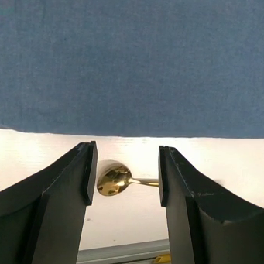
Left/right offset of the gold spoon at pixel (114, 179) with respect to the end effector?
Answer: left: 2.1 centimetres
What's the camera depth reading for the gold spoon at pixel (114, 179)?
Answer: around 35.2 centimetres
